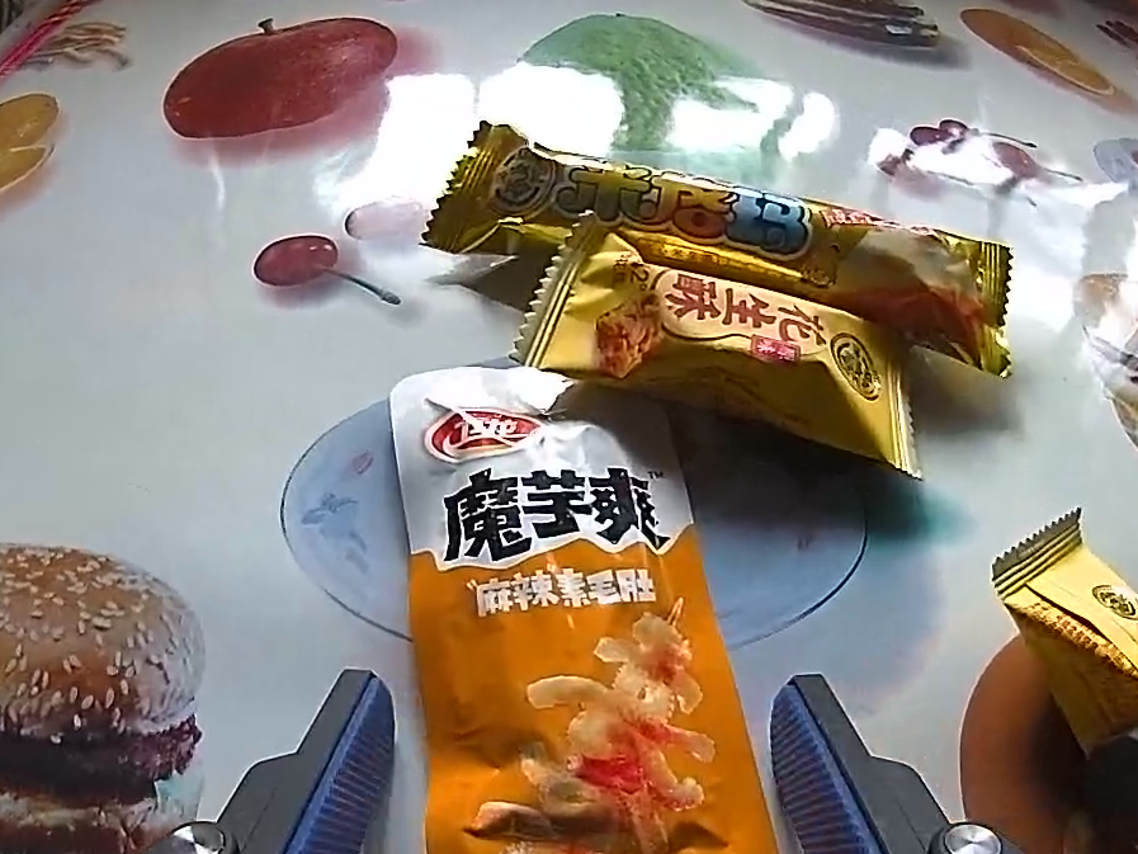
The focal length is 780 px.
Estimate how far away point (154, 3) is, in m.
0.27
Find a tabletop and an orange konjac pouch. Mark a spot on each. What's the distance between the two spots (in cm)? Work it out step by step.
Tabletop: at (99, 349), depth: about 16.0 cm
Orange konjac pouch: at (581, 706), depth: about 11.6 cm
Gap in the image plane: about 13.3 cm
Depth gap = 16.0 - 11.6 = 4.4 cm
Total distance = sqrt(gap in the image plane^2 + depth gap^2) = sqrt(13.3^2 + 4.4^2) = 14.0 cm
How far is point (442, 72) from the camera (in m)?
0.22
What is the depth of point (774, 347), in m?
0.14
